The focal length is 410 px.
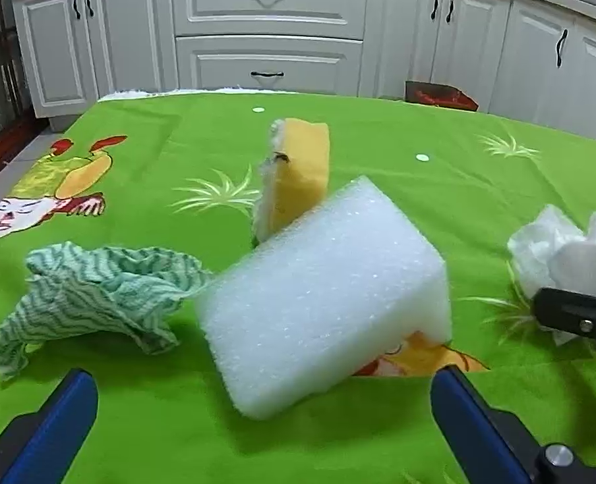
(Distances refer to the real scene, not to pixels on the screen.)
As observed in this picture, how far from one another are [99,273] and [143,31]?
1598mm

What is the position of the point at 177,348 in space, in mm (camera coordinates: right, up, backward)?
(-50, -44, -160)

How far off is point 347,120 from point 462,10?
1389 mm

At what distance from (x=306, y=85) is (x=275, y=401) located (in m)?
1.578

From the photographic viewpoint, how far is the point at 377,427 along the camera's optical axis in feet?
0.458

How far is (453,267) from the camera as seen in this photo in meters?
0.208

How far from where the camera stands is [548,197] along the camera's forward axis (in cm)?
27.3

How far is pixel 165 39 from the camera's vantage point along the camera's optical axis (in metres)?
1.412

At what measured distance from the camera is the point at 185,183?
25.5 cm

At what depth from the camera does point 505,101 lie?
1425 millimetres

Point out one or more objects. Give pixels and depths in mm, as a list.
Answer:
- white foam block [326, 296]: 130 mm
- yellow sponge [297, 174]: 175 mm
- green-striped rag [95, 299]: 136 mm

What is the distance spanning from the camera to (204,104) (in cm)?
35.8

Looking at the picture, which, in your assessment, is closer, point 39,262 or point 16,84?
point 39,262

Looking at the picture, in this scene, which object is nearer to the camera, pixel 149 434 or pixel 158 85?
pixel 149 434

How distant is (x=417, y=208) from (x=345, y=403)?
141 mm

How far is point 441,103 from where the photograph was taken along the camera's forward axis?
1.320 m

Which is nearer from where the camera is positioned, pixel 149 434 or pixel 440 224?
pixel 149 434

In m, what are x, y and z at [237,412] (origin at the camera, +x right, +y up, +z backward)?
(-0.022, -0.064, -0.141)
